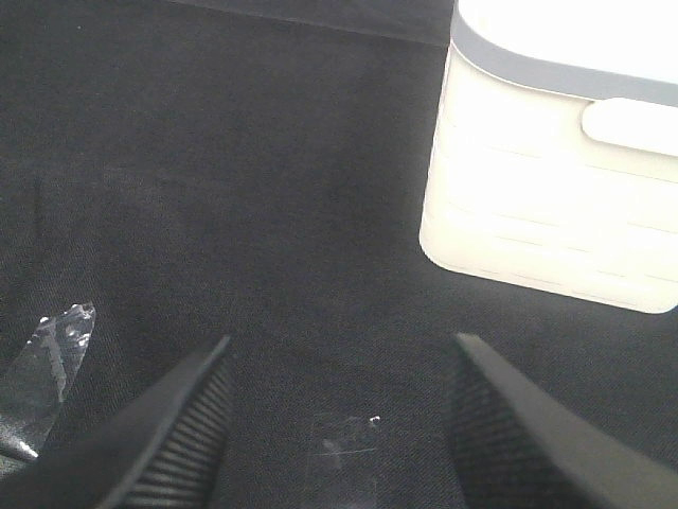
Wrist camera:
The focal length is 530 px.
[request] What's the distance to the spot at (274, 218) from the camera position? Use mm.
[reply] Somewhere near 463 mm.
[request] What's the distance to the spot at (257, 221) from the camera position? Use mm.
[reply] Somewhere near 460 mm.
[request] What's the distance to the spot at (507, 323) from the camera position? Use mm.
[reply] Somewhere near 416 mm.
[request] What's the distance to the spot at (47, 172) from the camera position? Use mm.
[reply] Somewhere near 475 mm.
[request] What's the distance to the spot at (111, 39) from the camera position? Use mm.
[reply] Somewhere near 608 mm.
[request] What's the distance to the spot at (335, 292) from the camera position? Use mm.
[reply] Somewhere near 421 mm.
